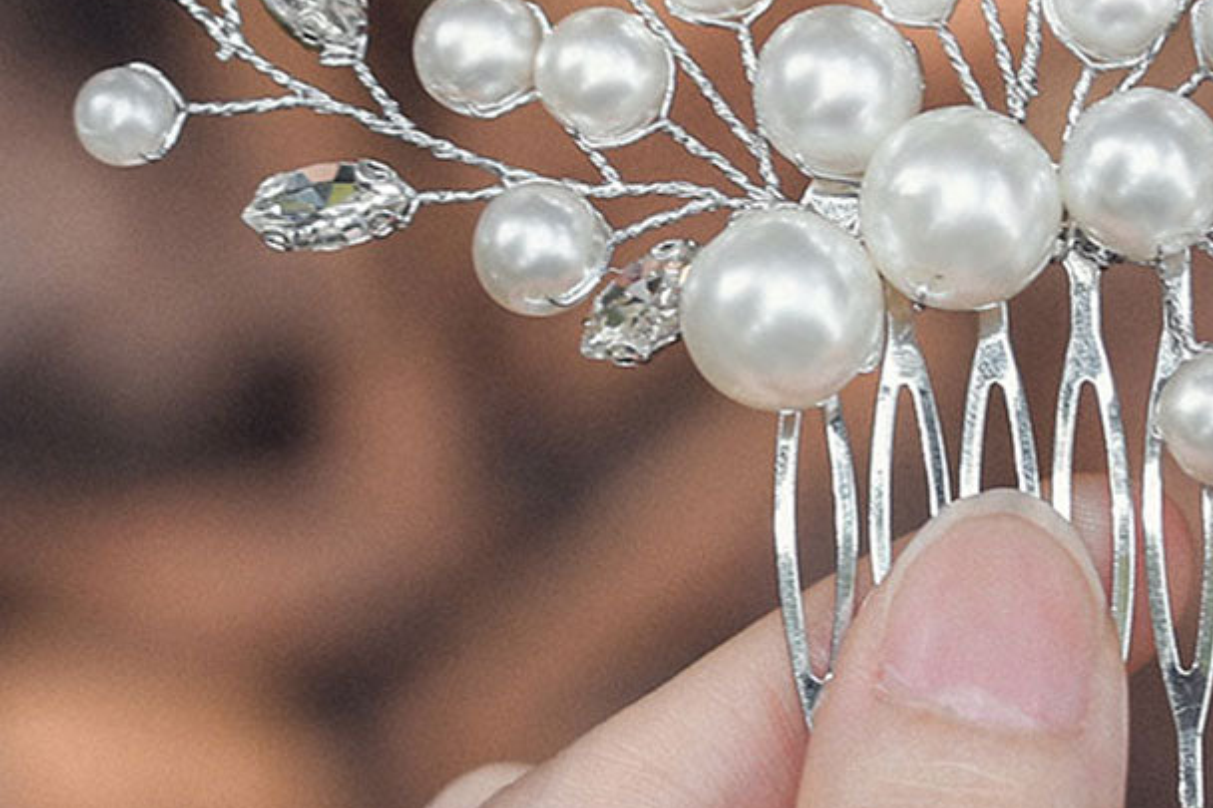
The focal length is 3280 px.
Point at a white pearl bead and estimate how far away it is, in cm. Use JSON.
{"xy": [781, 308], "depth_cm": 18.0}
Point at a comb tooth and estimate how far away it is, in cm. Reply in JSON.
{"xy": [1106, 411], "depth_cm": 19.5}
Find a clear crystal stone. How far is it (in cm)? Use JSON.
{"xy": [332, 206], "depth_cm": 19.4}
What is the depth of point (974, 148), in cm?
18.3
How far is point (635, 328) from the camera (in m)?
0.193
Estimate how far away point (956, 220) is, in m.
0.182
